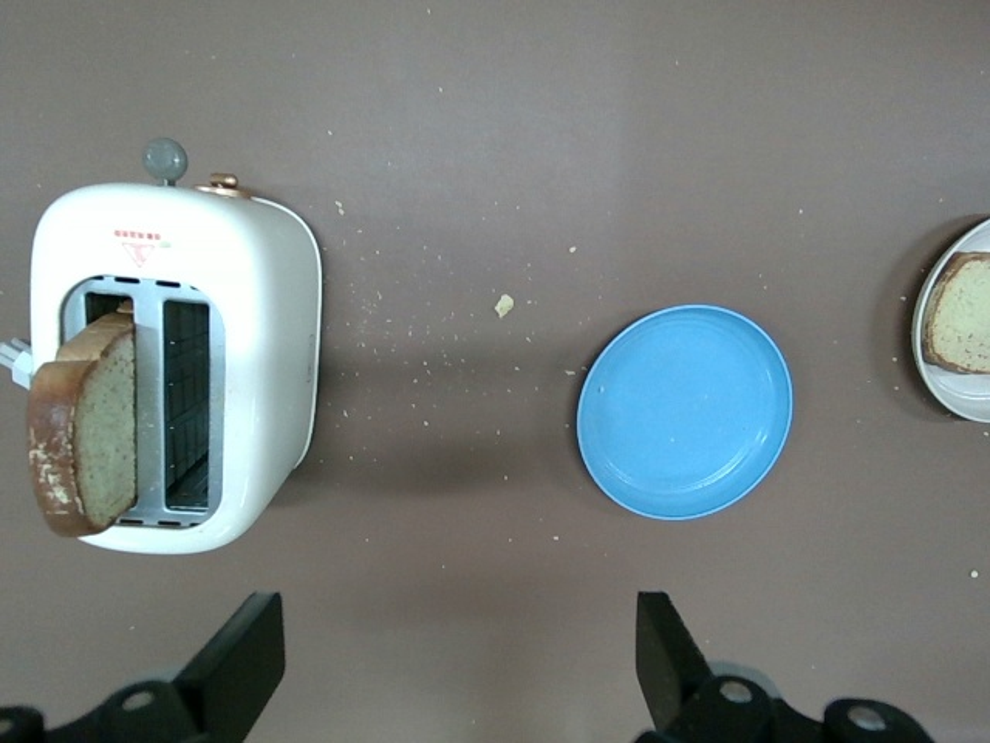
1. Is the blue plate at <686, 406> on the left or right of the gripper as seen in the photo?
right
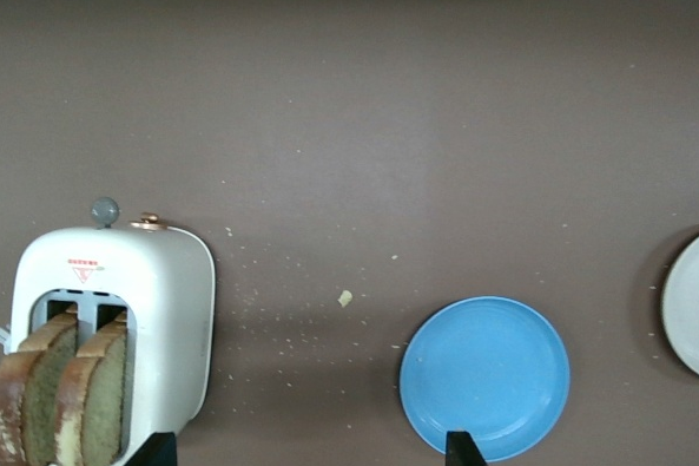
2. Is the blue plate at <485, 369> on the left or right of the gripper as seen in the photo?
right
